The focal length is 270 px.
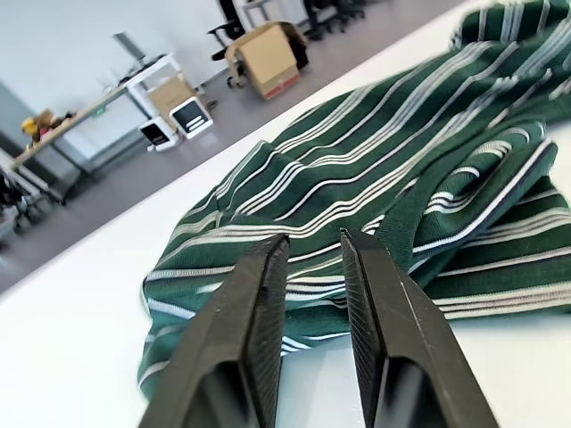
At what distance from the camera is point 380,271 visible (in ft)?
0.23

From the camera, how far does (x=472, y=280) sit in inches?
5.87

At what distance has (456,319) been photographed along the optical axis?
0.475 feet

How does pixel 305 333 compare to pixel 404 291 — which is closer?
pixel 404 291

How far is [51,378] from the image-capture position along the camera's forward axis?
10.39 inches

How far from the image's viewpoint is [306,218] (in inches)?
9.11

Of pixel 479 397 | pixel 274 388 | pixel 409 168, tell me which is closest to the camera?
pixel 479 397

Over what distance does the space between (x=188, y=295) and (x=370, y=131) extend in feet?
0.75

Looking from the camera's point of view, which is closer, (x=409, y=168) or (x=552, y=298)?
(x=552, y=298)

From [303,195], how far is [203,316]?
0.20 m

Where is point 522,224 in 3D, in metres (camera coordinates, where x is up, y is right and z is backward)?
(0.003, 0.132, -0.157)

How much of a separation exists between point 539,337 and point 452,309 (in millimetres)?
38

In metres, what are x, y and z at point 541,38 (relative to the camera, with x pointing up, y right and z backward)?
(0.166, 0.215, -0.228)

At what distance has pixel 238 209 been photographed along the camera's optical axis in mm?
275

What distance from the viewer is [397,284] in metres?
0.07

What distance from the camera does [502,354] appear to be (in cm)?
13.1

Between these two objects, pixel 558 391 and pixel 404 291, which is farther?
pixel 558 391

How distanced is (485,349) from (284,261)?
0.12 metres

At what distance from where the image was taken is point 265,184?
27.9cm

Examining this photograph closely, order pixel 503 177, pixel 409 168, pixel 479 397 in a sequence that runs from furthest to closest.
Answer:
1. pixel 409 168
2. pixel 503 177
3. pixel 479 397

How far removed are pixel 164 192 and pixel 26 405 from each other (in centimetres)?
29.5

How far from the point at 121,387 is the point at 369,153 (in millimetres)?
292

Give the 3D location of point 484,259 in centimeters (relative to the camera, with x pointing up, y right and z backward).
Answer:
(-1.7, 10.7, -15.3)
